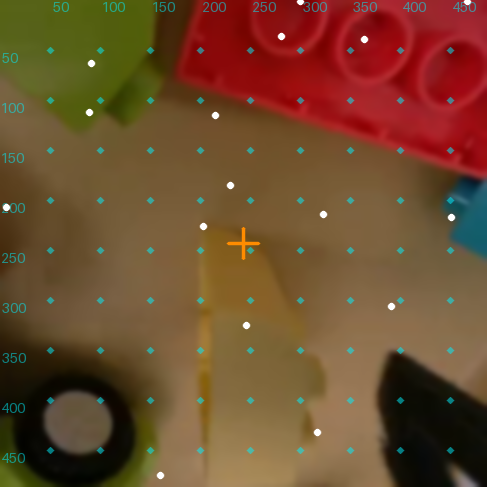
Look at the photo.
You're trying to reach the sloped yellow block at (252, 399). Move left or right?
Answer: Right.
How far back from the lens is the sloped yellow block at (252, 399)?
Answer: 9 cm.
